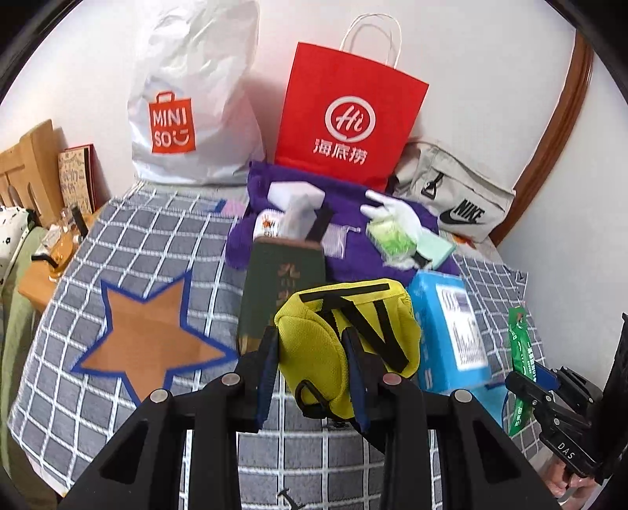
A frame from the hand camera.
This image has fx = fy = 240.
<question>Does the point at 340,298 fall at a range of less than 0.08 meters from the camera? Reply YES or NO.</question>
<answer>NO</answer>
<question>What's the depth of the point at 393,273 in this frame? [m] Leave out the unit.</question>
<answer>0.31</answer>
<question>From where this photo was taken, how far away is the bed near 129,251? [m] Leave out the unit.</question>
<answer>0.26</answer>
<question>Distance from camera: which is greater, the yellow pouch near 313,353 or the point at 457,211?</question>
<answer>point at 457,211</answer>
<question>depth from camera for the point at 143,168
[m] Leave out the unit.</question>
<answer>0.34</answer>
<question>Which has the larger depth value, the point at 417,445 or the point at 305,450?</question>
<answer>point at 305,450</answer>
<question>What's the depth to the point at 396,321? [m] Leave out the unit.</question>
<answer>0.15</answer>
